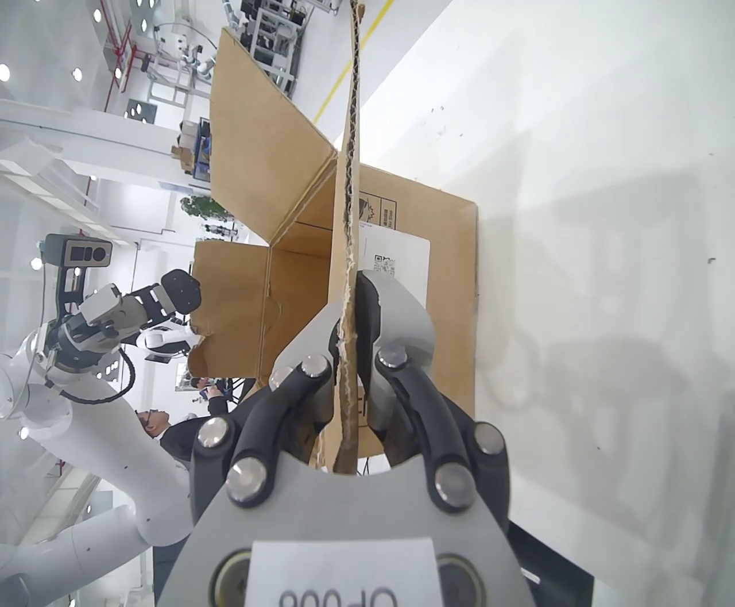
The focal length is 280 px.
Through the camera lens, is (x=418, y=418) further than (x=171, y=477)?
No

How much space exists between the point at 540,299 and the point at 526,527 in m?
0.183

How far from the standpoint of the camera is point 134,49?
15.796 ft

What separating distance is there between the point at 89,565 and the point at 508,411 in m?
0.644

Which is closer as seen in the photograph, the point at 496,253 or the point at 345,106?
the point at 496,253

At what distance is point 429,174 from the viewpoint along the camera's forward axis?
35.5 cm

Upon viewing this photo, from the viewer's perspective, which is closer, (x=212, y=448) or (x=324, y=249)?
(x=212, y=448)

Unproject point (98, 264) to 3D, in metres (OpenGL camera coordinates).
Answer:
(-0.333, 0.041, -0.343)

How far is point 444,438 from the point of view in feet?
0.208

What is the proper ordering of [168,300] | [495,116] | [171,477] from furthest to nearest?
[171,477] > [168,300] > [495,116]

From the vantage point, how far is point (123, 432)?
0.392 metres

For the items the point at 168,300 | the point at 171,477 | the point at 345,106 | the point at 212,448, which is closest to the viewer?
the point at 212,448

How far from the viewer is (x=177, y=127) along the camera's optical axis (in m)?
5.238

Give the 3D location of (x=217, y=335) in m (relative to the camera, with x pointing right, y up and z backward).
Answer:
(-0.213, -0.060, -0.421)

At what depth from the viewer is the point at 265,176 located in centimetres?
29.6

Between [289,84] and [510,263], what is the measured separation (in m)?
5.338

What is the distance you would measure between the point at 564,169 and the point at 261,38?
5690 millimetres

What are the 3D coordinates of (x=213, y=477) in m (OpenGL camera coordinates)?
(-0.031, -0.040, -0.059)

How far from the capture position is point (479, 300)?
269mm

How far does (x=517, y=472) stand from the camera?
0.218m

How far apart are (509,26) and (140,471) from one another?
74.9 centimetres

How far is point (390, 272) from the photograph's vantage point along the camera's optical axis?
0.226m

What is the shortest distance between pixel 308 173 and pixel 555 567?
1.241 feet
